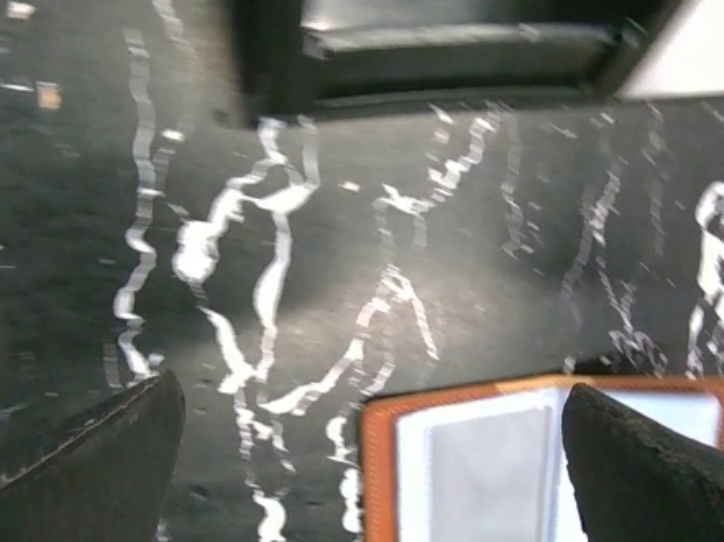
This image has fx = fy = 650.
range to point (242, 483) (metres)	0.239
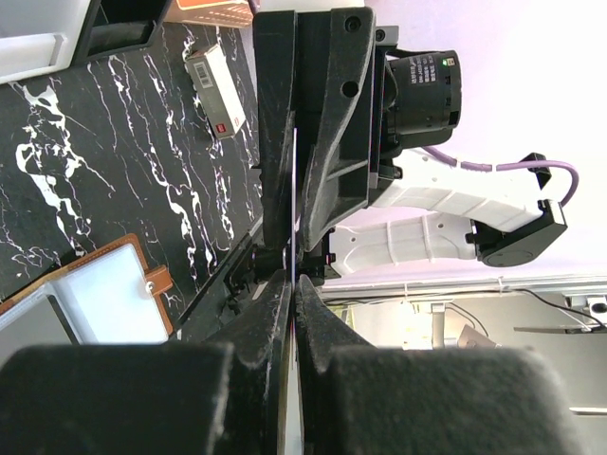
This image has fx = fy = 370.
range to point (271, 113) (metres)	0.176
